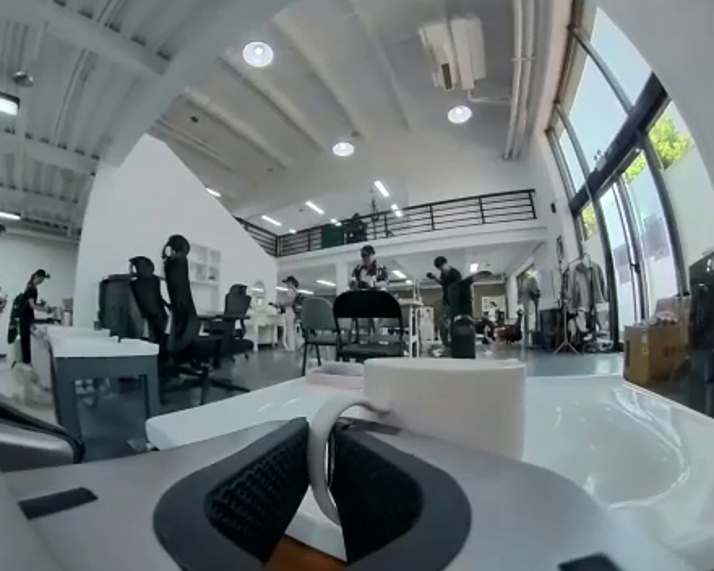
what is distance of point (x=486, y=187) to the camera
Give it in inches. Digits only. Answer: 215.8
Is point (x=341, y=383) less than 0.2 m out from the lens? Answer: nope
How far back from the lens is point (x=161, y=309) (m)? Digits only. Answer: 1.534
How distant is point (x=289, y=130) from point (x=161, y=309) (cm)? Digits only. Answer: 617.1
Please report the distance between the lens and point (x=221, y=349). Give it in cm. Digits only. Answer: 137.6
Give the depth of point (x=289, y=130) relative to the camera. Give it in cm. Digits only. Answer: 587.2
